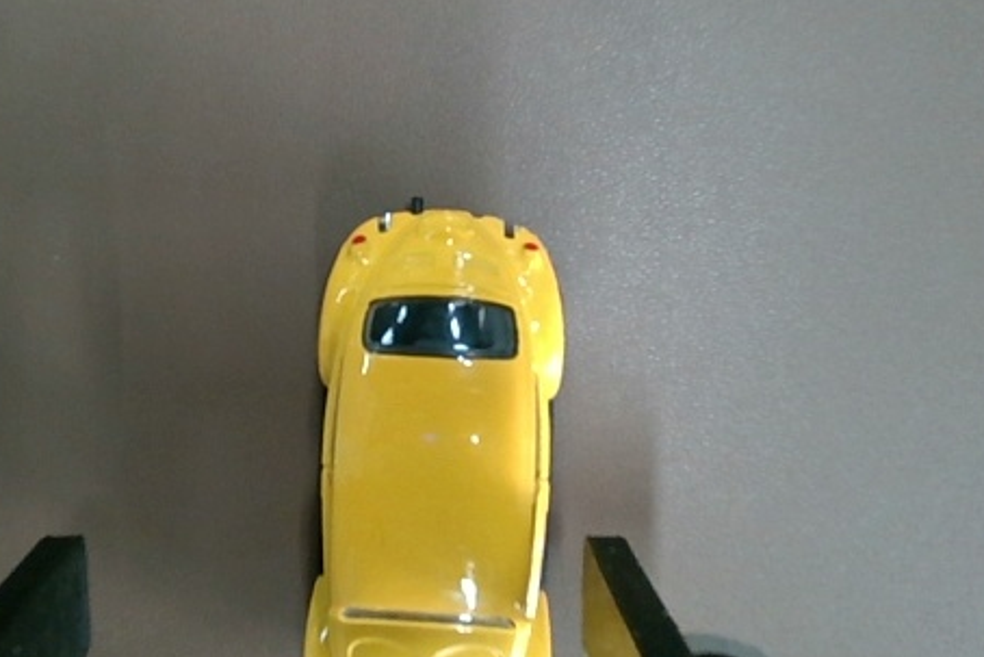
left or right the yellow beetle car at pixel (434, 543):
right
